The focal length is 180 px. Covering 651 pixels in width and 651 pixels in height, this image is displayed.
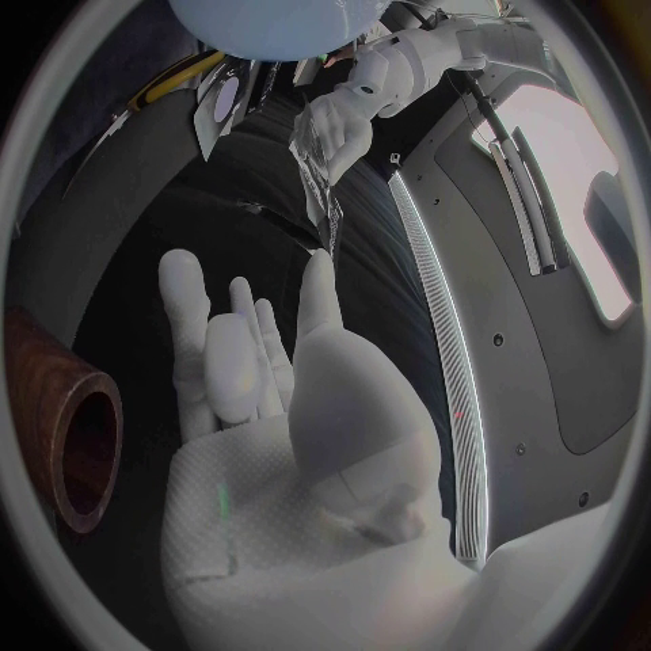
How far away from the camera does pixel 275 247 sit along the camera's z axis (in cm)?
70.4

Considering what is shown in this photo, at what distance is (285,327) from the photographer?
625mm

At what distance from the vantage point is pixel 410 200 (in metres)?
1.839

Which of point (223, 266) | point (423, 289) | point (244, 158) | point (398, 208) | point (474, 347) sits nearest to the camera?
point (223, 266)

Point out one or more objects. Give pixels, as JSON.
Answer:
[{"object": "packet", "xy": [324, 163]}, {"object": "brown cup", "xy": [68, 434]}]

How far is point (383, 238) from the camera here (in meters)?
1.361

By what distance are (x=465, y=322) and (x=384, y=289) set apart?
76.3 cm

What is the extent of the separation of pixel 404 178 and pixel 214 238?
2.480 meters

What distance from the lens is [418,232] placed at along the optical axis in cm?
167.9

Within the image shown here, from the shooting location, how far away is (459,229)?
130.8 cm

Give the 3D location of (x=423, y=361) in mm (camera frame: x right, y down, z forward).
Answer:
(717, 203, 1144)

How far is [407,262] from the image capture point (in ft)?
4.990

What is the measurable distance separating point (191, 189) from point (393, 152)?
252.6 cm

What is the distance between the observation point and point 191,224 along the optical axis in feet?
1.710

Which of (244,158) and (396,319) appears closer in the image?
(244,158)

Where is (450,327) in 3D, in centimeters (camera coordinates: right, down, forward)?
(106.1, 1.6, 126.8)

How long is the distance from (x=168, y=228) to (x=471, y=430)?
5.997 ft

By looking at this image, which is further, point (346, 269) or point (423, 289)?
point (423, 289)
